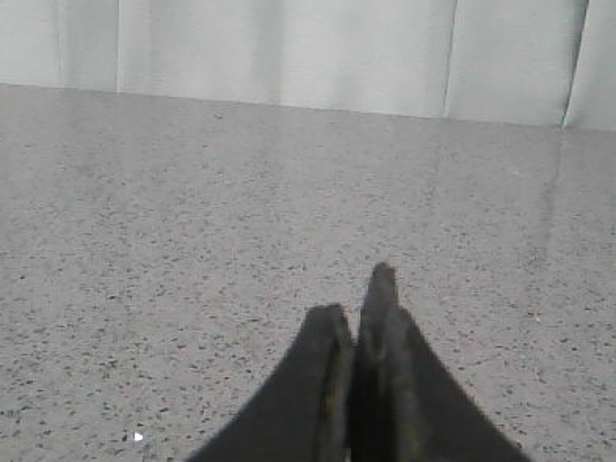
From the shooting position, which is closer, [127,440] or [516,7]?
[127,440]

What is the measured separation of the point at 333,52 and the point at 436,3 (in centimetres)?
10.6

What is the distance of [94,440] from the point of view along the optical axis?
0.882 ft

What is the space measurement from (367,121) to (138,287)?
1.271 feet

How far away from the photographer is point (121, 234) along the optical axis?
17.10 inches

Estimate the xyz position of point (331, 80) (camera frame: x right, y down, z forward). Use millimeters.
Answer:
(22, -145, 732)

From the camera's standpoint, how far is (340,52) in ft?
2.359

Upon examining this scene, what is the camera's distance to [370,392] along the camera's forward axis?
0.106 meters

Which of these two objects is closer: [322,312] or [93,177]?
[322,312]

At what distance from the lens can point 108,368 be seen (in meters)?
0.309

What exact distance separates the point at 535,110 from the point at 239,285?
0.453m

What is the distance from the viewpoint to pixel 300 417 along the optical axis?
8.5 cm

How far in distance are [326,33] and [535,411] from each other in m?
0.497

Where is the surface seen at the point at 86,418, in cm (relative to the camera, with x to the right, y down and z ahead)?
(-7.6, 6.5, 28.0)

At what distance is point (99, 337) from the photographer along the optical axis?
0.330 meters

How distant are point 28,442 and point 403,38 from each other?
1.768 feet

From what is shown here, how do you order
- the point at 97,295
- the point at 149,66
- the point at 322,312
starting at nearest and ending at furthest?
the point at 322,312
the point at 97,295
the point at 149,66

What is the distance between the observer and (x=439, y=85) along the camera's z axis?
2.377 feet

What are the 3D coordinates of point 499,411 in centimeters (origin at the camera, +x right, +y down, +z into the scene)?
(7.2, 6.8, 29.0)

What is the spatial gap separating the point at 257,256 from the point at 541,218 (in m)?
0.196

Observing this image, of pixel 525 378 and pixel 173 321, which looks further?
pixel 173 321

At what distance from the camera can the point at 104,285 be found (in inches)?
14.75

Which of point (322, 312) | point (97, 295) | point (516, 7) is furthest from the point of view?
point (516, 7)
